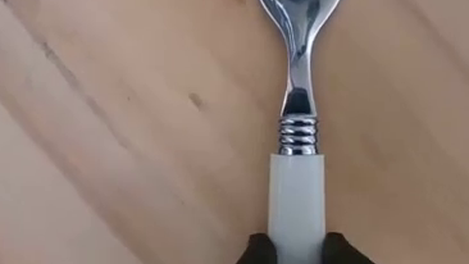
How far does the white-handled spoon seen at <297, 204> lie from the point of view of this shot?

4 inches

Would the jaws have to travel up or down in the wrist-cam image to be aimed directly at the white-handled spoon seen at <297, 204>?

Up

